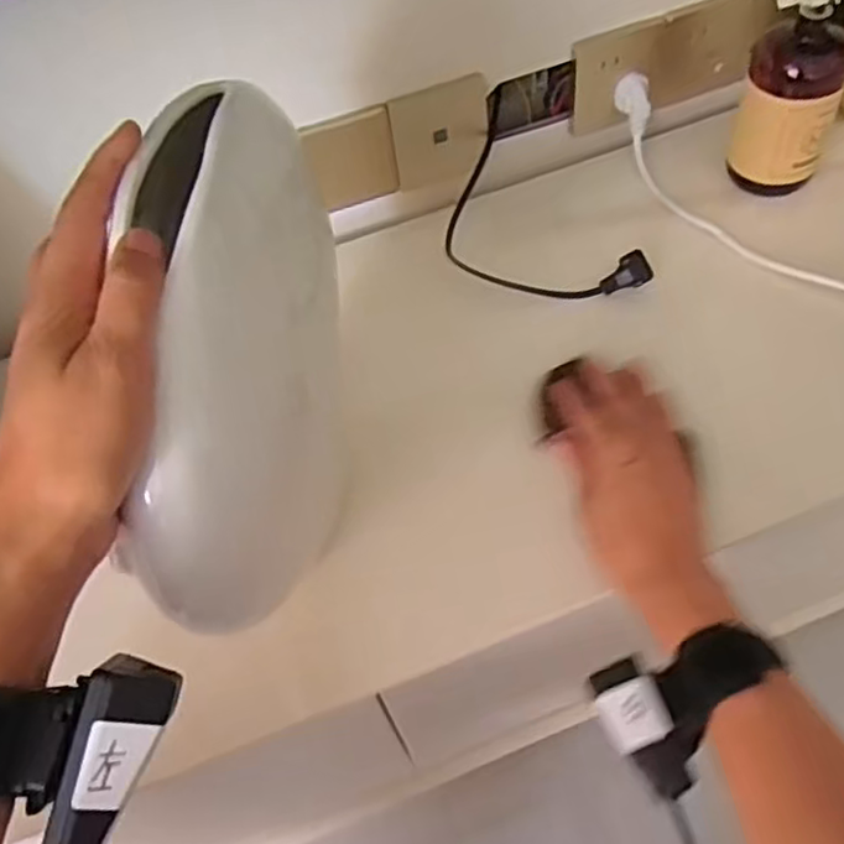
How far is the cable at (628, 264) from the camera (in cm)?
67.5
